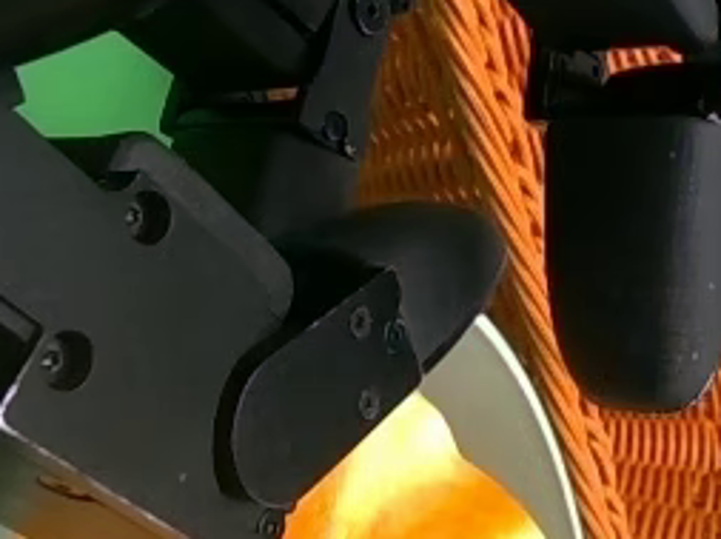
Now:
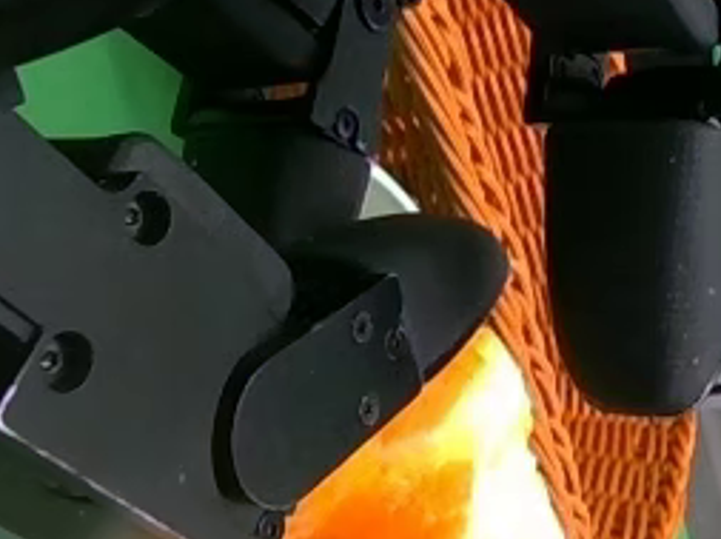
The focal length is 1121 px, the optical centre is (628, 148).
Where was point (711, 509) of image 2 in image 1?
out of view
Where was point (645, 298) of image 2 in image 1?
moved
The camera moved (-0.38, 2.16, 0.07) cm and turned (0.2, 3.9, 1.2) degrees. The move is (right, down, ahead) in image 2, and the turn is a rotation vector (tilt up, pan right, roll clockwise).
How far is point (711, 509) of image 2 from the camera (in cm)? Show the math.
Match in image 1: out of view, so can't triangulate
Depth by eye ≈ 276.9 cm
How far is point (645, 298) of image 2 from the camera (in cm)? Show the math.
Match in image 1: it moved, so can't triangulate
Depth by eye ≈ 14.4 cm
